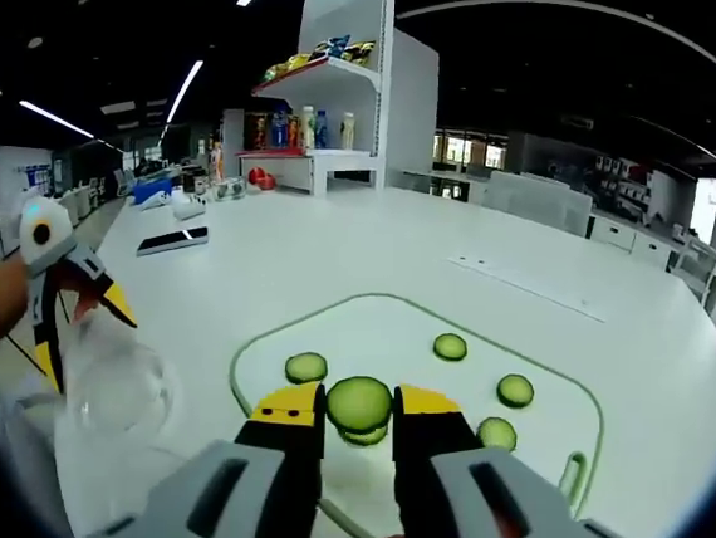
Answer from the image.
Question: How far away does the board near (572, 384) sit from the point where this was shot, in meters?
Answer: From the lens, the board near (572, 384) is about 0.166 meters away.

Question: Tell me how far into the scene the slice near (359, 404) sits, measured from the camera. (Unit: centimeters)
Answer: Measured from the camera, the slice near (359, 404) is 10.4 centimeters away.

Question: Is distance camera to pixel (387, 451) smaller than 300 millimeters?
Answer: Yes.

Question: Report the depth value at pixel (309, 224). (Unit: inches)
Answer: Pixel (309, 224) is at a depth of 22.5 inches.

